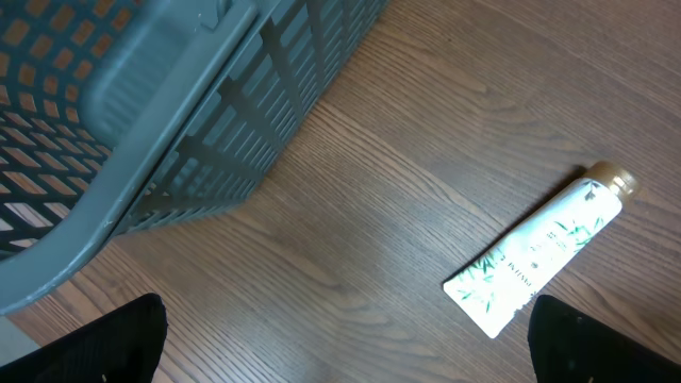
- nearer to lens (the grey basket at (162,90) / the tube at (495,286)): the grey basket
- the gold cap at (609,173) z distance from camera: 0.346 m
